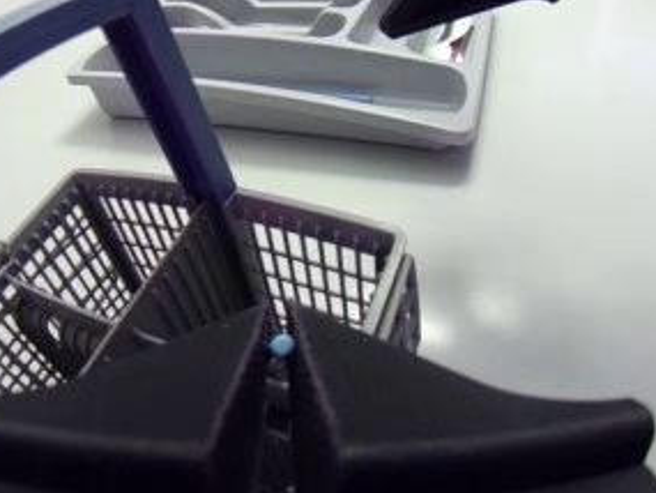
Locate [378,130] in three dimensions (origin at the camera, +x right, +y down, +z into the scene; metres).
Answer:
(0.037, -0.082, 0.365)

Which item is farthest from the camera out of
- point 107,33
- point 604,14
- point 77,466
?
point 604,14

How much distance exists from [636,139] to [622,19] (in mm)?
238

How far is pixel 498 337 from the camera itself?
0.268 m

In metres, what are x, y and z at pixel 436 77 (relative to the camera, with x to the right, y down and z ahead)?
(0.088, -0.133, 0.395)

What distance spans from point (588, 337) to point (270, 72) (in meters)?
0.338

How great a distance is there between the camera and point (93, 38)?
0.615m

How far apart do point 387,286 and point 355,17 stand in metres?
0.360

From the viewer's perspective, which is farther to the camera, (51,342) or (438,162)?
(438,162)

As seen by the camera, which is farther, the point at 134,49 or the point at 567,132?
the point at 567,132

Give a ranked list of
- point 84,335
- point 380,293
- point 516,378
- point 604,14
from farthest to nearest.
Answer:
point 604,14
point 516,378
point 84,335
point 380,293

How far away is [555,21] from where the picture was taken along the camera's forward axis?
1.634 feet

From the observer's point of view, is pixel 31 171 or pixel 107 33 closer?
pixel 107 33

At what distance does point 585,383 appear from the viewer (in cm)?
24.2

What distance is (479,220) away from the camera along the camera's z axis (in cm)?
32.5

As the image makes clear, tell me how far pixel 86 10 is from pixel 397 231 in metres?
0.112

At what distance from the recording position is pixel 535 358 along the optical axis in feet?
0.843

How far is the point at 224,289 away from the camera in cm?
20.1

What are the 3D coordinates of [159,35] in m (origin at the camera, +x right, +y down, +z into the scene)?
(-0.047, -0.059, 0.133)

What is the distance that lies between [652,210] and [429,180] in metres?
0.162

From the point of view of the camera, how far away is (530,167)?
0.351 m

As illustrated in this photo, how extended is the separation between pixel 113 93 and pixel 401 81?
0.252m

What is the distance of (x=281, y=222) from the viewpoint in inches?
7.39
